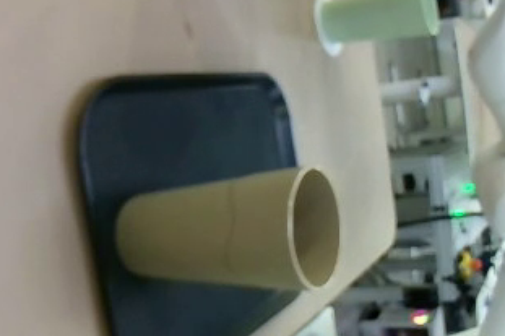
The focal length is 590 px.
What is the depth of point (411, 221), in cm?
237.3
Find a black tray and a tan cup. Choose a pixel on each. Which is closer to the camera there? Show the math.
Black tray: pixel (155, 132), depth: about 50.0 cm
Tan cup: pixel (258, 229), depth: about 37.2 cm
Compare the depths: 37.2 < 50.0
Answer: tan cup
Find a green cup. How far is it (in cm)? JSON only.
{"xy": [392, 10], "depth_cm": 77.1}
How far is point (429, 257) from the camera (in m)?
2.69
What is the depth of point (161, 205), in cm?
42.9
